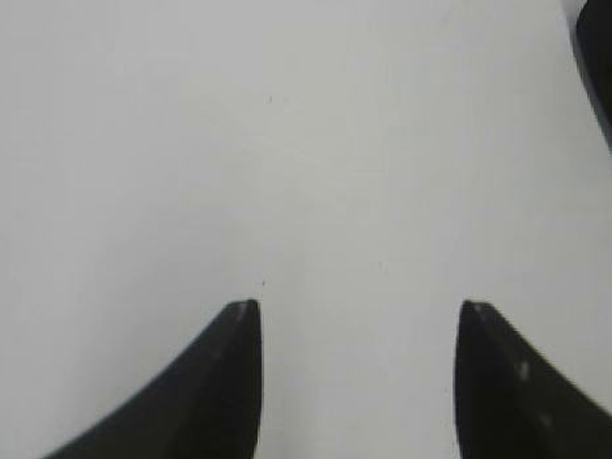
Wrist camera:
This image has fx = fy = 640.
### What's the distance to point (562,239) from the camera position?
40.1 centimeters.

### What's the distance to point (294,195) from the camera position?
41.2 centimeters.

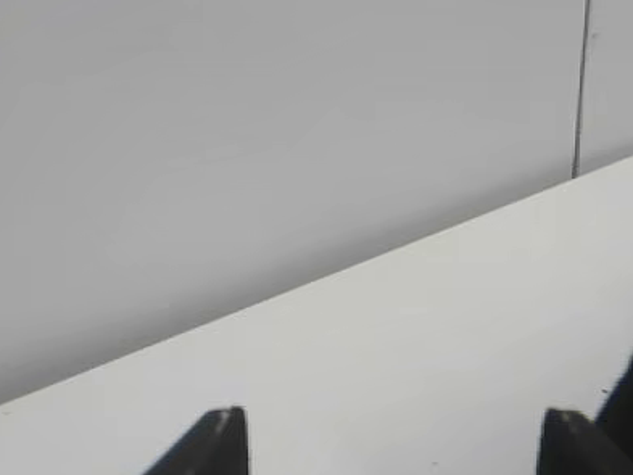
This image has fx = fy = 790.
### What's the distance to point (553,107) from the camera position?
51.9 centimeters.

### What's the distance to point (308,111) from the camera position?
43.2 centimeters.

